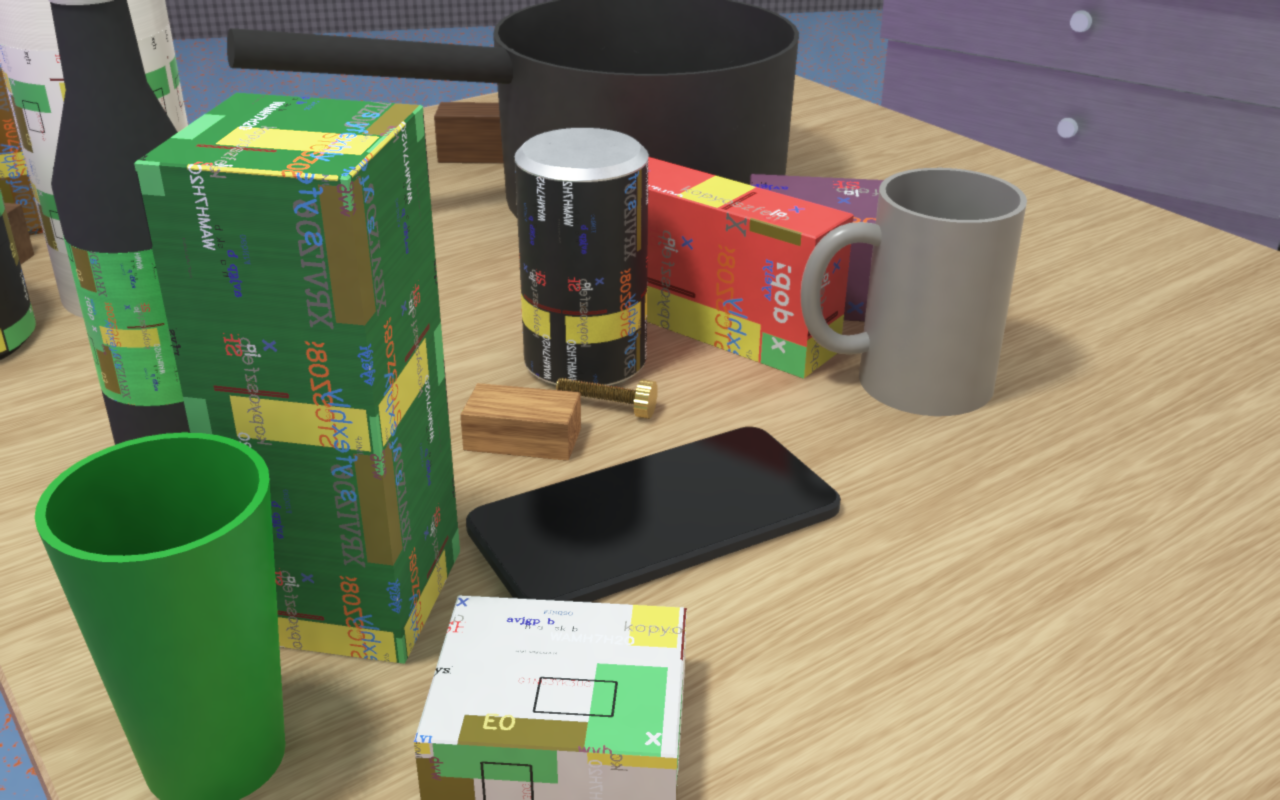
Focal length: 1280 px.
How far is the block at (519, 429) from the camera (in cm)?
64.0
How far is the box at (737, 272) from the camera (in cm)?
69.5
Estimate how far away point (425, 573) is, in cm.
50.5
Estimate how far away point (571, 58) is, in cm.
93.0
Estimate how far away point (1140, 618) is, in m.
0.518
